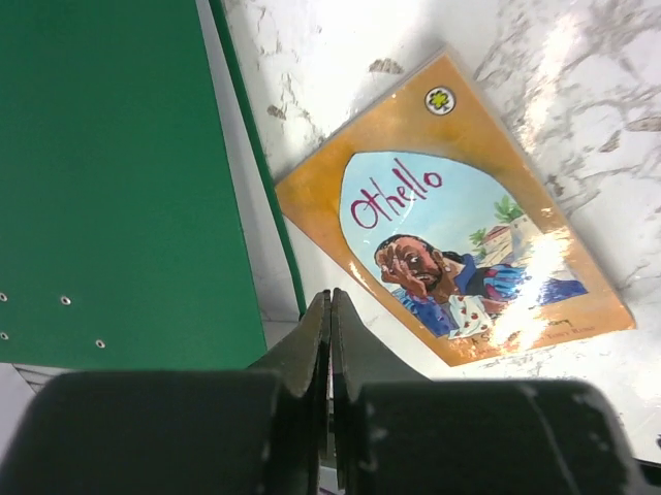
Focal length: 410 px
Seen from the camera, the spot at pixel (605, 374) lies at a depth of 297 mm.
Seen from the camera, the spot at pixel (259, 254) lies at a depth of 283 mm.
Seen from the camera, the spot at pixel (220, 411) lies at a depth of 33 mm.
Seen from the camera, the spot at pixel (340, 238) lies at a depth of 254 mm.
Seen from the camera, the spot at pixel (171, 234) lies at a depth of 218 mm.
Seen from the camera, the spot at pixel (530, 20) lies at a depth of 166 mm.
